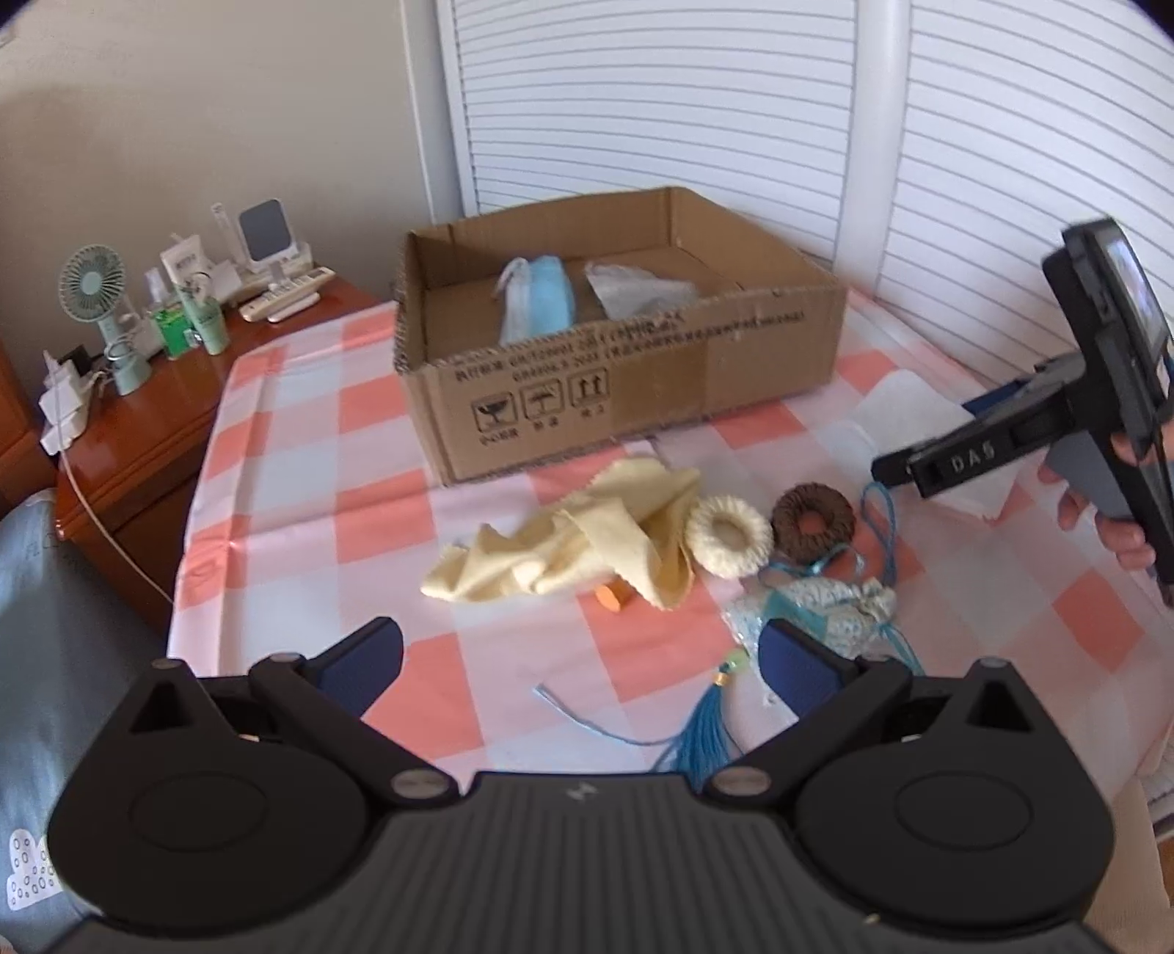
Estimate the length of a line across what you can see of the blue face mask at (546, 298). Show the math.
Physical size ≈ 4.9 cm
Edge pixels: (503, 302), (574, 297)
Apparent size = √((574 − 503)² + (302 − 297)²) = 71 px
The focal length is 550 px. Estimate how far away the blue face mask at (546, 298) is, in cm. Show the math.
Depth = focal length × physical size / apparent size = 550 × 4.9 / 71 = 38.0 cm
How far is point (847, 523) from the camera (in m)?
0.243
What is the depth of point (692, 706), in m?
0.202
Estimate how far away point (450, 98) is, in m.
0.792
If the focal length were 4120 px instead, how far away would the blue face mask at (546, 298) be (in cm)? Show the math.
Depth = focal length × physical size / apparent size = 4120 × 4.9 / 71 = 284.3 cm
